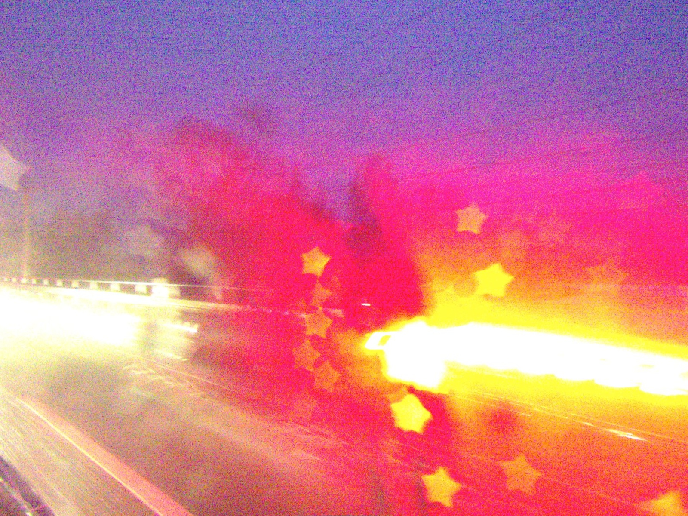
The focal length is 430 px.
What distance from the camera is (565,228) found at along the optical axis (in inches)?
88.7

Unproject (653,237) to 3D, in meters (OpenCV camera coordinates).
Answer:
(1.48, -0.09, 2.05)

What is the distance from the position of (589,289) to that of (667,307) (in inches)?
11.9

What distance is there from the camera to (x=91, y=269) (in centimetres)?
6726

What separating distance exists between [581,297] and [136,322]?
12933 mm

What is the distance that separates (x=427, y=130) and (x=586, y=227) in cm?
134

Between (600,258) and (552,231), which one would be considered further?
(552,231)

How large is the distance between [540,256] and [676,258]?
56cm

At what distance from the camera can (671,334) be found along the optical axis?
6.01 feet

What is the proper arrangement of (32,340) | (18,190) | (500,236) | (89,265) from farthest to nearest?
(89,265) → (18,190) → (32,340) → (500,236)

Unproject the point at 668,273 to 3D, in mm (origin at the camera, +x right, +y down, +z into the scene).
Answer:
(1504, 72, 1988)

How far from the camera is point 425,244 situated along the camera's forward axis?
2958mm

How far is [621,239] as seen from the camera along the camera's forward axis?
2128 mm

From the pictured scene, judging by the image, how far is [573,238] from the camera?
7.45ft

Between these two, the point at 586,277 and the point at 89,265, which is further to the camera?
the point at 89,265

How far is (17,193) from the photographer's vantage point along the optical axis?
29570mm

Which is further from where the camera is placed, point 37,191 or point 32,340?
point 37,191

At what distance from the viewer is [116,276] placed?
69219 mm

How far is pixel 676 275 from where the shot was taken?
203 cm

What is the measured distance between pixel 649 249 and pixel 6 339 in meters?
11.3

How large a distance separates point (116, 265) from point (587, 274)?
3043 inches

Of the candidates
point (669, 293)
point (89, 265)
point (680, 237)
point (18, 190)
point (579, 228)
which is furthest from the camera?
point (89, 265)

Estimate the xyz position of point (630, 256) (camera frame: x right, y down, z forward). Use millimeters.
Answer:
(1383, -4, 2070)
